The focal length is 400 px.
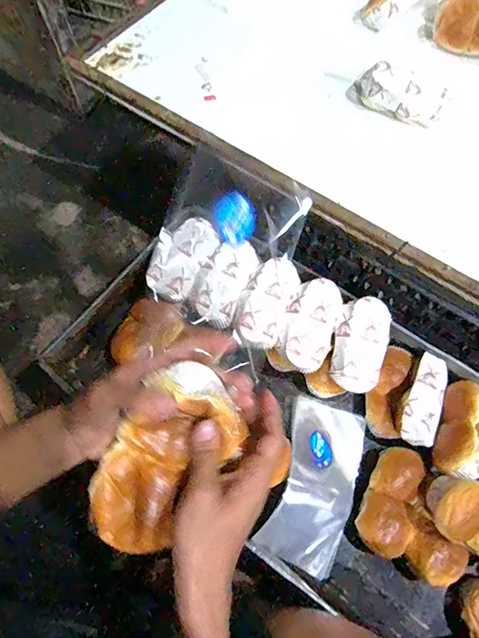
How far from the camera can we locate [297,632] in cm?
43.8

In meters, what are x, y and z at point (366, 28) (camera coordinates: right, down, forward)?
(0.238, -0.544, 0.752)

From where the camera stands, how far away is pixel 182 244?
0.632m

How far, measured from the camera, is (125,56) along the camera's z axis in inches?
27.51

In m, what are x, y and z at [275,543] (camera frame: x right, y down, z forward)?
(0.048, 0.299, 0.535)

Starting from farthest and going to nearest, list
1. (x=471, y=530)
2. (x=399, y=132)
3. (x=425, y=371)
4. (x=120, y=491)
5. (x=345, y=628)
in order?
1. (x=399, y=132)
2. (x=425, y=371)
3. (x=471, y=530)
4. (x=345, y=628)
5. (x=120, y=491)

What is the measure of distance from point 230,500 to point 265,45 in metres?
0.791

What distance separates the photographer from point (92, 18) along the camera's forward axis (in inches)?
44.62

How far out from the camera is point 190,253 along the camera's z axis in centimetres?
63.3

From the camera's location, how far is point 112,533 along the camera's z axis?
29.3cm

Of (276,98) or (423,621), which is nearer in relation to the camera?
(423,621)

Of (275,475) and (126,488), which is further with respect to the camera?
(275,475)

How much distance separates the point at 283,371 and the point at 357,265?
8.13 inches

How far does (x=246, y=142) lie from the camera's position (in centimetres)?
66.6

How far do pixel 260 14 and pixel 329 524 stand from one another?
904mm

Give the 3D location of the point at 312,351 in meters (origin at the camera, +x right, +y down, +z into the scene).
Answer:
(0.105, 0.046, 0.576)

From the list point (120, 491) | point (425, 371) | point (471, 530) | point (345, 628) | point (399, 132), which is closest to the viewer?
point (120, 491)

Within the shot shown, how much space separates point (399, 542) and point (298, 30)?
0.880 meters

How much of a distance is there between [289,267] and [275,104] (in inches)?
11.69

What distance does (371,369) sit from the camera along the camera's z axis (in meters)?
0.576

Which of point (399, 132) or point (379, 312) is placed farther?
point (399, 132)

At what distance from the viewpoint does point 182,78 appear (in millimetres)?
688

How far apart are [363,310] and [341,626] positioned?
0.387 m
